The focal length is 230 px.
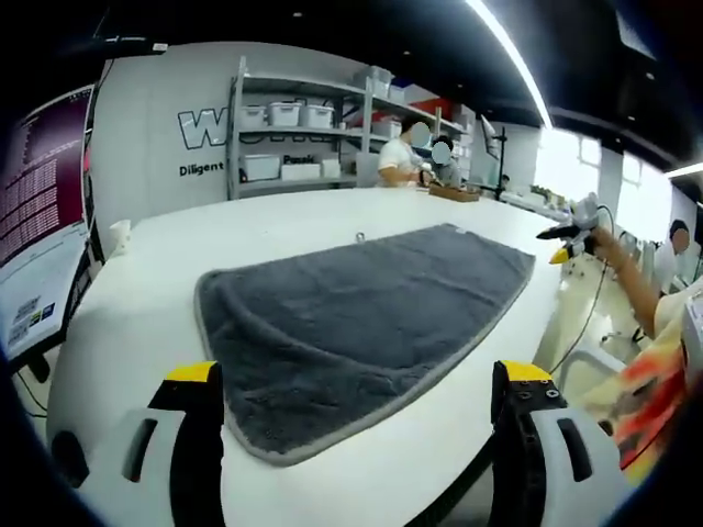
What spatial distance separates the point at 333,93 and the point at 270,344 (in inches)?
119.46

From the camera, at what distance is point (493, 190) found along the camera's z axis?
6.120 feet

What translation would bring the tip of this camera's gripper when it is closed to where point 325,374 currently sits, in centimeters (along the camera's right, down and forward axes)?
(-2.5, 5.1, 7.0)

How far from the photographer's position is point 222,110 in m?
1.86

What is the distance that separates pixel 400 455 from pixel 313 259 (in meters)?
0.35

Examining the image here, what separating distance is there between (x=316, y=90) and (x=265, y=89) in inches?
24.17

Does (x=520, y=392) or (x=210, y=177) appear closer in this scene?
(x=520, y=392)

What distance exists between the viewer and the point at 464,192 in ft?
4.49

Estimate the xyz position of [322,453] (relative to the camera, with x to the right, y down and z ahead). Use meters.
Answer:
(-0.026, 0.144, 0.131)

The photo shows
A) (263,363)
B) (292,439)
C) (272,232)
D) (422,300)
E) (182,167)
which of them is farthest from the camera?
(182,167)

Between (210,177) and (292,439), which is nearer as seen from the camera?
(292,439)

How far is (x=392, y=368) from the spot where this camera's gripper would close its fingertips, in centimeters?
10.3

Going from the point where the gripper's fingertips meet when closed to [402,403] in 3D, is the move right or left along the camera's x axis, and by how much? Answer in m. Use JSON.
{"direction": "right", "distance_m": 0.044}

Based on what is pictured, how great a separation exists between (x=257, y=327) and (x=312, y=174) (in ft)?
8.48

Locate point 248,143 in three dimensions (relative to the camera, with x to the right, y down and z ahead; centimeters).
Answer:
(-125.0, -139.7, 224.5)

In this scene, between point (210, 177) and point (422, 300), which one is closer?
point (422, 300)

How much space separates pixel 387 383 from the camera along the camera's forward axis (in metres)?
0.19

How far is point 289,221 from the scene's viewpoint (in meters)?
0.67

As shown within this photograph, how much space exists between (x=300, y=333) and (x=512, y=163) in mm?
6161

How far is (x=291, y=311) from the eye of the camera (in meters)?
0.28

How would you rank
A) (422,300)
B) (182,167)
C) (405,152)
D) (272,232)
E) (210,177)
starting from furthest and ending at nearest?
1. (210,177)
2. (182,167)
3. (405,152)
4. (272,232)
5. (422,300)

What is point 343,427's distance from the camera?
15.4cm

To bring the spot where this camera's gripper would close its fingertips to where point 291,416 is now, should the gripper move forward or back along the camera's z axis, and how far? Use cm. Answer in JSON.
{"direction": "forward", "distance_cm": 2.8}

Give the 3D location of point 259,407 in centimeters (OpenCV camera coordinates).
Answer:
(-7.9, 11.9, 15.3)

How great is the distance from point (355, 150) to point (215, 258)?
3.20 m

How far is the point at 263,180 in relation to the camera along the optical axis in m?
2.16

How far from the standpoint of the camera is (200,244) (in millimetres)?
480
